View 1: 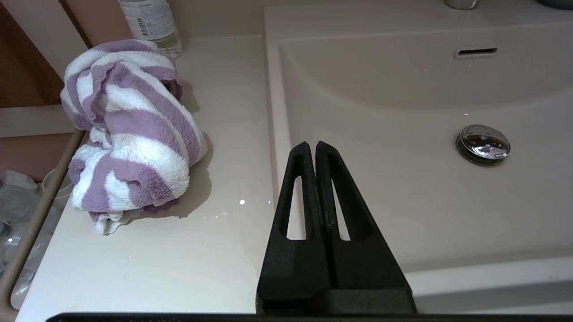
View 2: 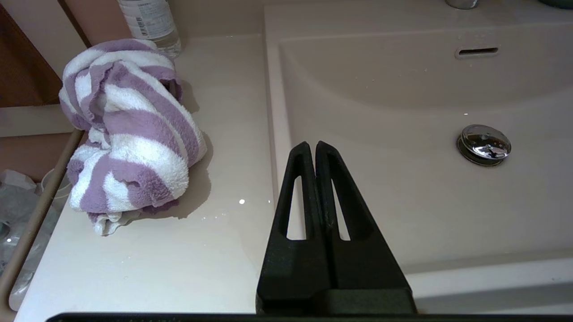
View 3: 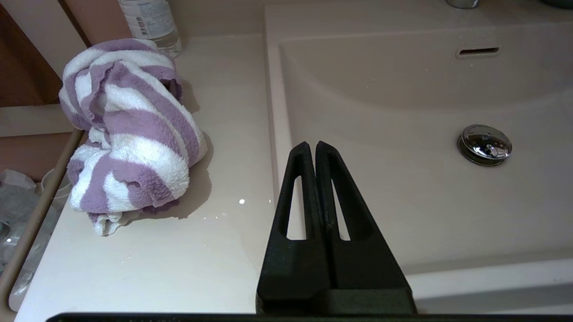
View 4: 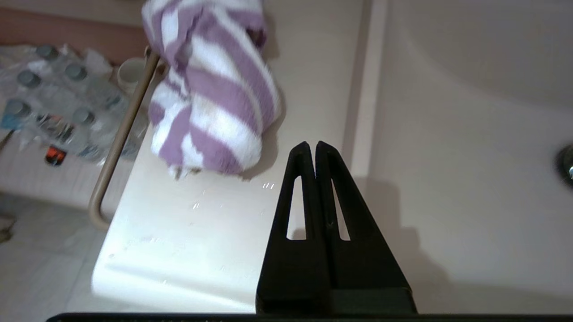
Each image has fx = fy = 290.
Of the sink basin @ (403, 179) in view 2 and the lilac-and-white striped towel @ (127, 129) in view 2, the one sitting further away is the sink basin.
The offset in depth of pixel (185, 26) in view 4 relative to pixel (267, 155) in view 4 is -6.1 cm.
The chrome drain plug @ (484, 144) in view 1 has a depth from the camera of 38.9 cm.
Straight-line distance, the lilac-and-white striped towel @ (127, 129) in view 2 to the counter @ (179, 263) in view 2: 12.7 cm.
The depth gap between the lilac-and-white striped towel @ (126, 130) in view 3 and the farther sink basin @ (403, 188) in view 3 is 9.2 cm.
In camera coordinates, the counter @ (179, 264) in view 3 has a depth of 25.5 cm.
